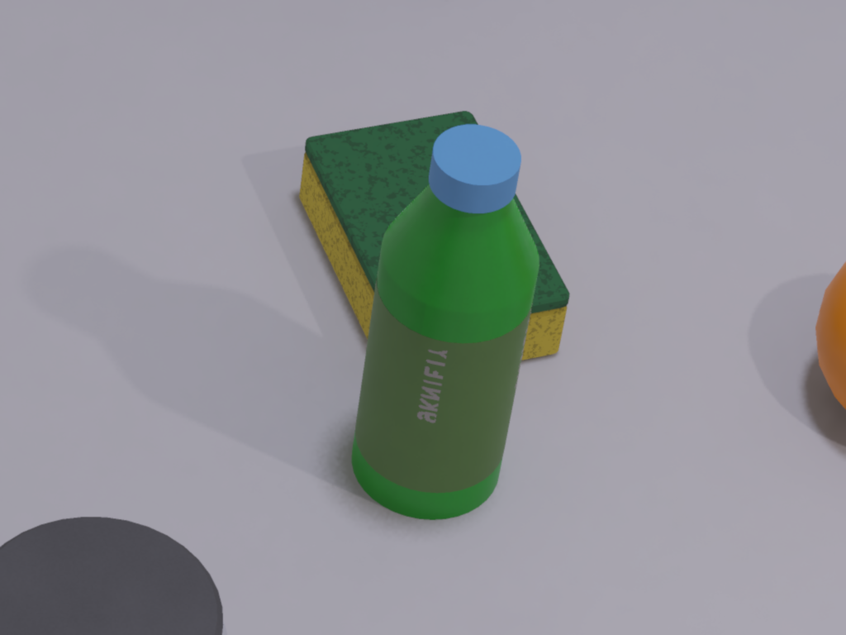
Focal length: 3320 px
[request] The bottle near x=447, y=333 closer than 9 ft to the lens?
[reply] yes
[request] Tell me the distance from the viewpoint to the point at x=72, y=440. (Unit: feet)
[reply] ~4.0 ft
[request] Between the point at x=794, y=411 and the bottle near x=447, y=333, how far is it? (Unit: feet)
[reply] ~0.6 ft
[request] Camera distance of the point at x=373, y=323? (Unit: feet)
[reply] ~3.8 ft
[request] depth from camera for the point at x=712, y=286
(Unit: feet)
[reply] ~4.3 ft
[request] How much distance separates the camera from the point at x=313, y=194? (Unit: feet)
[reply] ~4.3 ft
